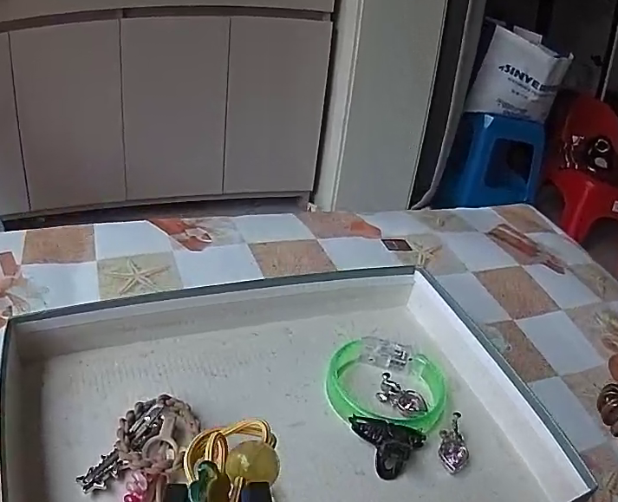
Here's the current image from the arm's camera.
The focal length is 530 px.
Distance from camera: which is greater, the surface at (26, 469) or the open tray at (473, 375)?
Answer: the open tray at (473, 375)
Does the surface at (3, 29) appear deeper in the image than the surface at (78, 111)?
Answer: no
Check if the surface at (468, 185) is closer to camera than the surface at (34, 241).
Answer: no
How far from the camera would you say the surface at (602, 237) is?
Answer: around 2.02 metres
